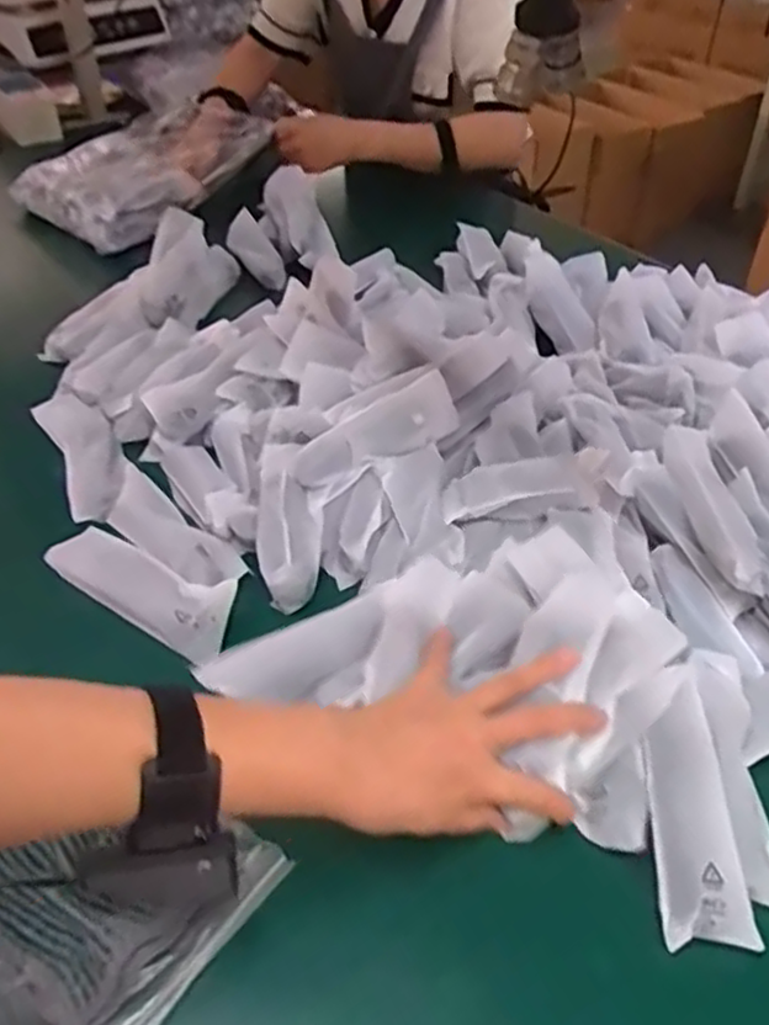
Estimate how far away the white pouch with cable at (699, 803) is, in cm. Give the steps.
Edge pixels: (690, 677), (757, 951)
Physical size ≈ 16.1 cm
Size in the image = √((757 - 690)² + (951 - 677)²) = 282 px
Focal length ≈ 820 px
Distance = focal length × physical size / size in the image = 820 × 16.1 / 282 = 46.8 cm
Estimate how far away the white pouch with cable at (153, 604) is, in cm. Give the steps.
Edge pixels: (44, 559), (226, 625)
Physical size ≈ 14.0 cm
Size in the image = √((226 - 44)² + (625 - 559)²) = 194 px
Distance = focal length × physical size / size in the image = 820 × 14.0 / 194 = 59.2 cm
